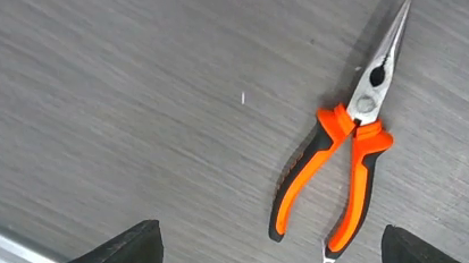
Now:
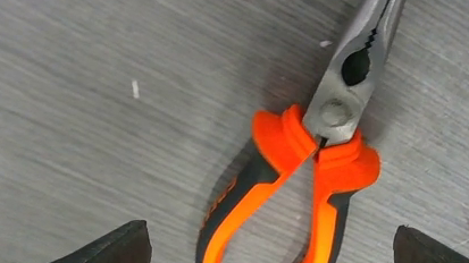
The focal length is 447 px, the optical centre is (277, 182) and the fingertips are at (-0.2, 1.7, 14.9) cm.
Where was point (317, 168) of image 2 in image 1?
[354, 141]
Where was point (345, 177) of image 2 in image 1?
[373, 143]
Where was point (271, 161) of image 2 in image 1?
[328, 131]
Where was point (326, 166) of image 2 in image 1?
[360, 137]
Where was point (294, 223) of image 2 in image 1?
[337, 192]
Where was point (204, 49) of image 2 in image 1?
[288, 73]
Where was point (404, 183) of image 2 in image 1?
[409, 159]
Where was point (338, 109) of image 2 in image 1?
[368, 101]
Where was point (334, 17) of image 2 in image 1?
[363, 53]
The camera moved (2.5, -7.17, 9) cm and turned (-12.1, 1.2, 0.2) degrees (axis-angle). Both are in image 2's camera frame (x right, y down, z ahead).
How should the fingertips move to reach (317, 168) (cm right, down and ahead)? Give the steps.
Match in image 1: (354, 141)
Lens distortion: small
With the camera's turn undone = (354, 141) rotated by (12.1, -1.2, -0.2) degrees = (347, 42)
Parallax in y = 42 - 168 = -126 px
Pixels from centre = 42 - 182 = -140 px
Depth = (focal length × move down - pixels from centre × move ahead) / parallax = (447 × (-7.17) - (-140) × 9) / (-126) = (-3204.99 - (-1260)) / (-126) = -1944.99 / (-126) = 15.4 cm
Right of the camera = (x - centre x) × depth / focal length = (317 - 277) × 15.4 / 447 = 1.4 cm
Down from the camera = (y - centre y) × depth / focal length = (168 - 182) × 15.4 / 447 = -0.5 cm
From the fingertips = (right, down, depth) - fingertips = (1.4, -0.5, 15.4) - (-0.2, 1.7, 14.9) = (1.6, -2.2, 0.5) cm
Between the fingers? no
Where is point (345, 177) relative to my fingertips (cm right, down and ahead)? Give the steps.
Match in image 1: (373, 143)
Lens distortion: small
With the camera's turn undone = (373, 143) rotated by (12.1, -1.2, -0.2) degrees = (367, 45)
Parallax in y = 45 - 177 = -132 px
Pixels from centre = 45 - 182 = -137 px
Depth = (focal length × move down - pixels from centre × move ahead) / parallax = (447 × (-7.17) - (-137) × 9) / (-132) = (-3204.99 - (-1233)) / (-132) = -1971.99 / (-132) = 14.9 cm
Right of the camera = (x - centre x) × depth / focal length = (345 - 277) × 14.9 / 447 = 2.3 cm
Down from the camera = (y - centre y) × depth / focal length = (177 - 182) × 14.9 / 447 = -0.2 cm
From the fingertips = (right, down, depth) - fingertips = (2.3, -0.2, 14.9) - (-0.2, 1.7, 14.9) = (2.5, -1.9, 0.0) cm
Between the fingers? maybe
